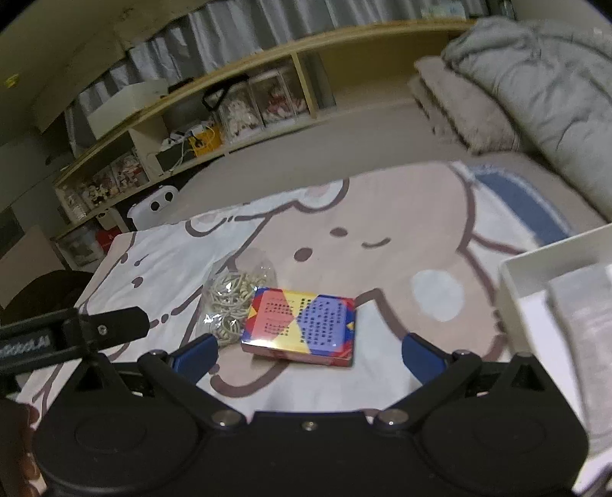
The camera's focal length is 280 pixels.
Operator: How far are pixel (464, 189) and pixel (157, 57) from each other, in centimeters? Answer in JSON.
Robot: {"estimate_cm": 143.4}
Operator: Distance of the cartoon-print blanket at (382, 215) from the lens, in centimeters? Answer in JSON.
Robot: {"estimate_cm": 35.1}
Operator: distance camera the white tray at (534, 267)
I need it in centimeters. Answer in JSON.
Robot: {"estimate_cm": 16.6}
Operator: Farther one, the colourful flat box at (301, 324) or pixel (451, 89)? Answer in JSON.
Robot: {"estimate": "pixel (451, 89)"}
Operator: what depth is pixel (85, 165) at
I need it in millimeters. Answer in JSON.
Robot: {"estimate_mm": 1072}
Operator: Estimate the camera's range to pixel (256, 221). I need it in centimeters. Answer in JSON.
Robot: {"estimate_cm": 42.8}
